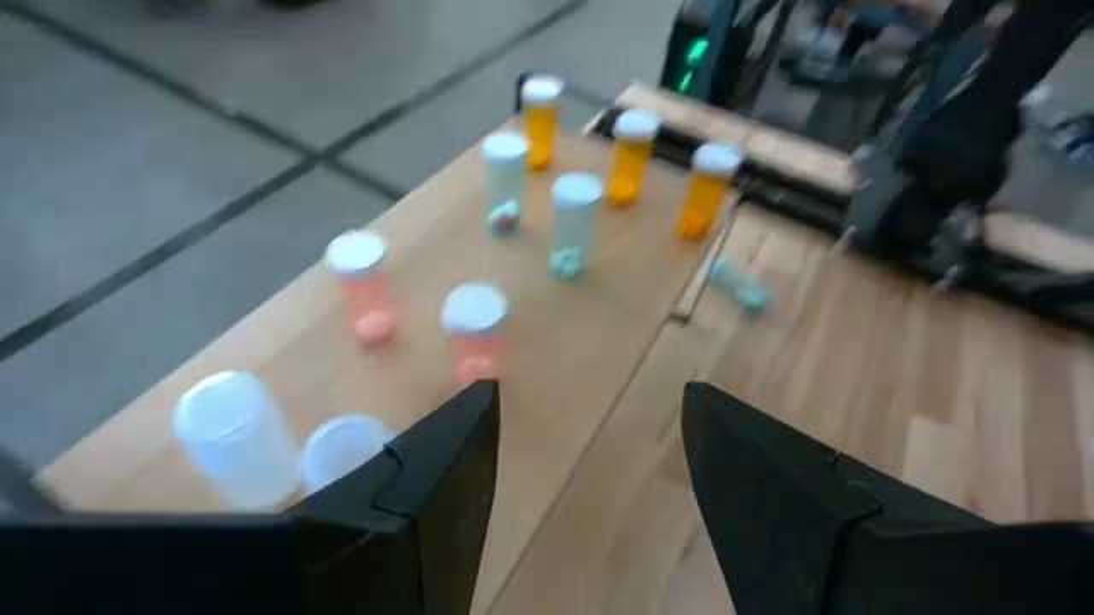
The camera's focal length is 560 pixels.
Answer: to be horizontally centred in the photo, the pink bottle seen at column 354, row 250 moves right.
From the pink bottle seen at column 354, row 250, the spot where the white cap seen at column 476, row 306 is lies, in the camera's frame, 5.9 cm right, 2.6 cm down and 1.6 cm back.
